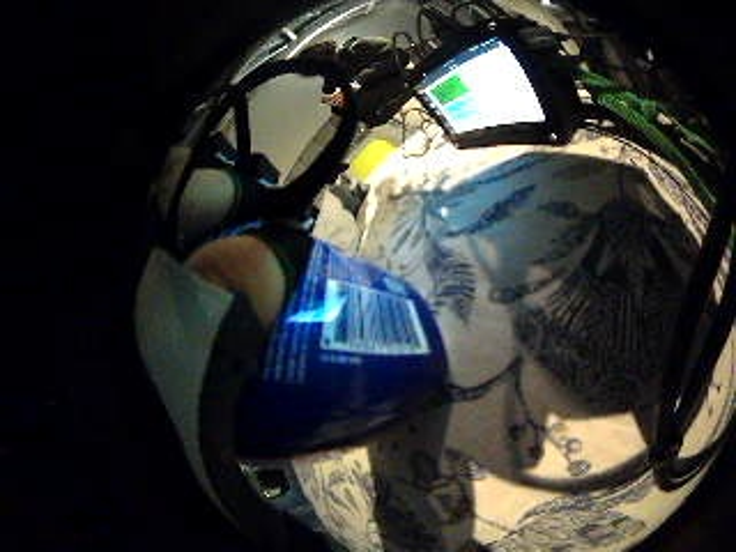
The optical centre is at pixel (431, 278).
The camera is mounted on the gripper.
pixel x=445, y=330 distance from viewpoint ... 10 cm.
